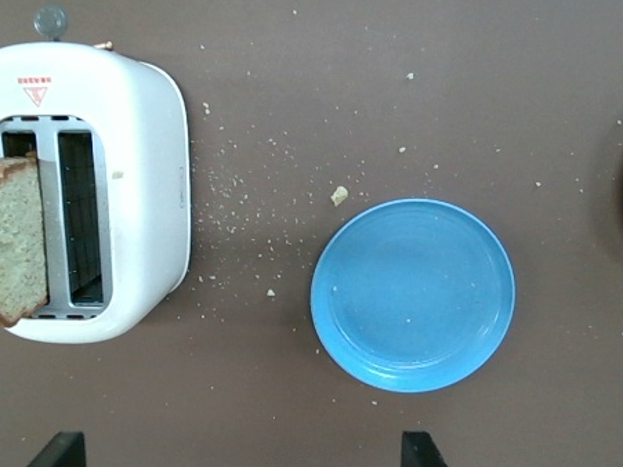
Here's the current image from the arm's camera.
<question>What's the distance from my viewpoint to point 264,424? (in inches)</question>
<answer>22.9</answer>
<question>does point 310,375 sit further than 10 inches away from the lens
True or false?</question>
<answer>True.</answer>
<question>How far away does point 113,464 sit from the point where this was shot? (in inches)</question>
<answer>23.3</answer>
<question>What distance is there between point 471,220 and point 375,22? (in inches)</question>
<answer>8.2</answer>
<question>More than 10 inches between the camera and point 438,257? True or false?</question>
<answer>True.</answer>
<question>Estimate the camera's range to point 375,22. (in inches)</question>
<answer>20.0</answer>
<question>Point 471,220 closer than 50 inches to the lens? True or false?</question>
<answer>True.</answer>
